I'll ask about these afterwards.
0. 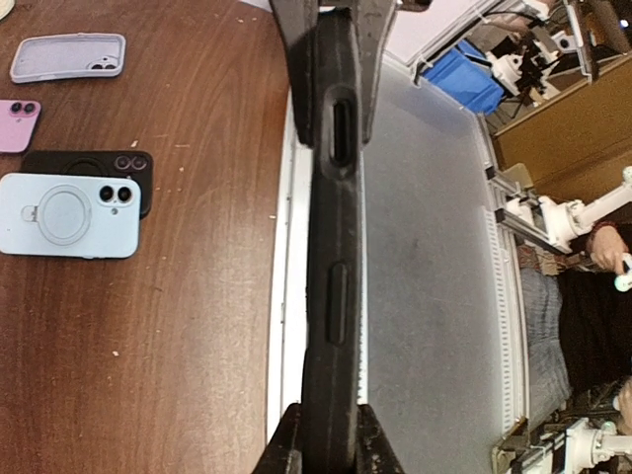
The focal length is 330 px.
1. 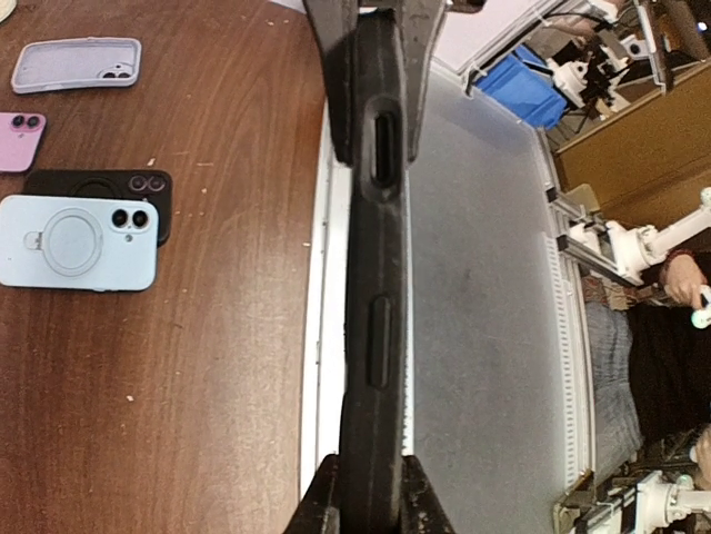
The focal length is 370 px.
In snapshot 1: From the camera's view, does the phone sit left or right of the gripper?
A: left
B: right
A
